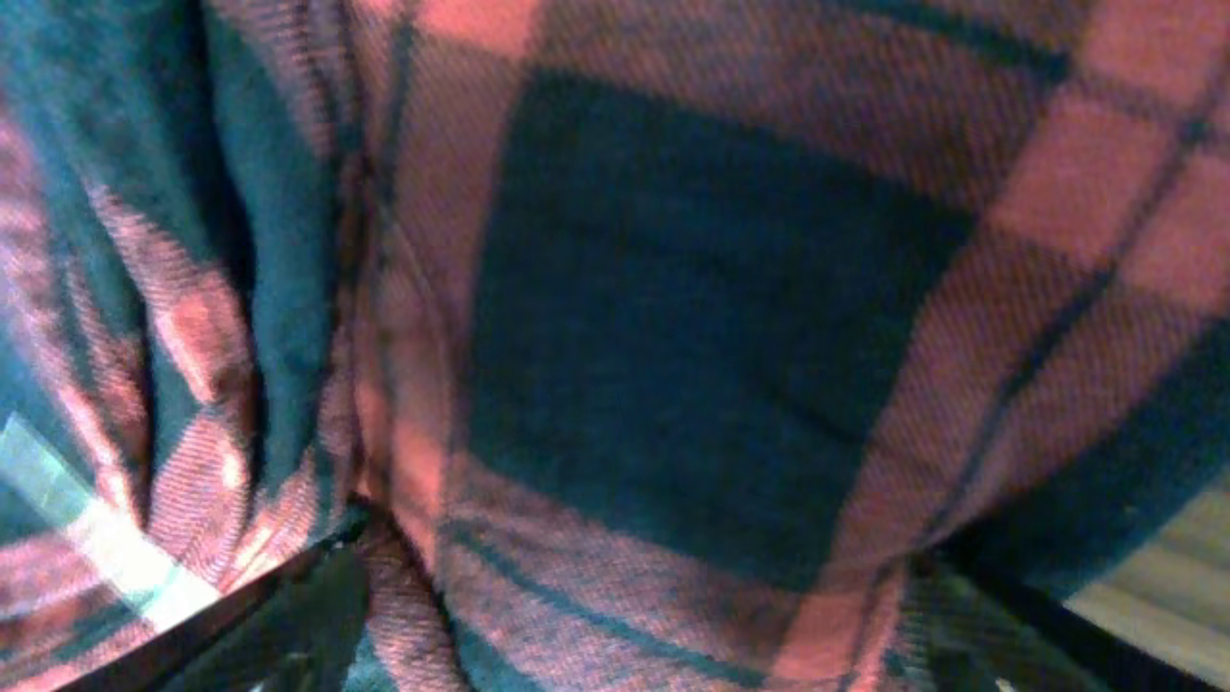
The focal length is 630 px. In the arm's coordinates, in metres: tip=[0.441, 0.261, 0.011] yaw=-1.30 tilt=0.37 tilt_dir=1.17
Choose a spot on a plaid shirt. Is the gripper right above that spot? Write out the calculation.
Plaid shirt: at (712, 291)
Spot straight below the gripper: (611, 568)
Gap right in the image: about 0.015 m
Gap up in the image: about 0.044 m
Image right, in the arm's axes = (cos(yaw), sin(yaw)) = (cos(-1.30), sin(-1.30)) = (0.267, -0.964)
Image up, in the arm's axes = (-sin(yaw), cos(yaw)) = (0.964, 0.267)
Move = gap right * image right + gap up * image up = 0.015 * (0.267, -0.964) + 0.044 * (0.964, 0.267) = (0.046, -0.003) m
Target = tip + move = (0.441, 0.261) + (0.046, -0.003) = (0.487, 0.258) m
Distance to move = sqrt(0.046^2 + (-0.003)^2) = 0.046 m
Lined up (within 0.02 m)? 0.046 >= 0.02, so no
